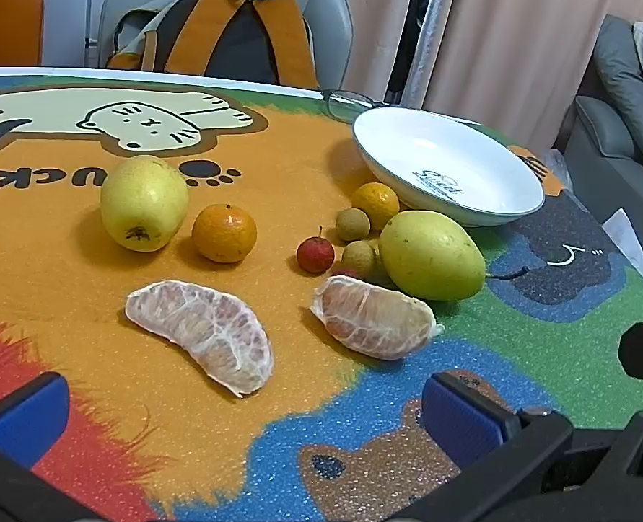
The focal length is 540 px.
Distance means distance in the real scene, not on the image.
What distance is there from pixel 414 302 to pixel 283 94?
0.411 m

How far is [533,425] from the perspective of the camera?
0.300ft

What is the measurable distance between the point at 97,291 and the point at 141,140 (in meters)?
0.210

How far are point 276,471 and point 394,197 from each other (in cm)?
24.8

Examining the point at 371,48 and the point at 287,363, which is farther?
the point at 371,48

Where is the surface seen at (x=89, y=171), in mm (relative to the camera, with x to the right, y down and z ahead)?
(-195, -76, 420)

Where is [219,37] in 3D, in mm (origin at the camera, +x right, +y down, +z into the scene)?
(-165, -376, 836)

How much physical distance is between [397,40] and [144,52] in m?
1.176

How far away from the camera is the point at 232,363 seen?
28.8 cm

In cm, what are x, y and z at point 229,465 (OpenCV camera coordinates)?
(-4.4, 10.2, 25.2)

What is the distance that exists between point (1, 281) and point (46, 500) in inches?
11.48

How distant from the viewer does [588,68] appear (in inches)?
81.17

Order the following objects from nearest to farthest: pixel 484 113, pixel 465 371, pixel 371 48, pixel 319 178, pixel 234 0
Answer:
pixel 465 371 < pixel 319 178 < pixel 234 0 < pixel 371 48 < pixel 484 113

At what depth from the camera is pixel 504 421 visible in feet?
0.332

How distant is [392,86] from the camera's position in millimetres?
1931

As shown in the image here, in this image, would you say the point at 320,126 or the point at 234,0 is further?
the point at 234,0

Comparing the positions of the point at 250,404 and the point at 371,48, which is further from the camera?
the point at 371,48

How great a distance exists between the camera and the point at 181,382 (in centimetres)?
28.4

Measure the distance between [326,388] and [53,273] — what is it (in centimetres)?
18.9

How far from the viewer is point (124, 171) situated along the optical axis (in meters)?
0.332

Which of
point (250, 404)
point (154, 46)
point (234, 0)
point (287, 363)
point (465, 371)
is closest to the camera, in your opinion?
point (250, 404)

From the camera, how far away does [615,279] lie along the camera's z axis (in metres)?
0.499

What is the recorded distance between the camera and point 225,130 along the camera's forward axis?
0.536 m
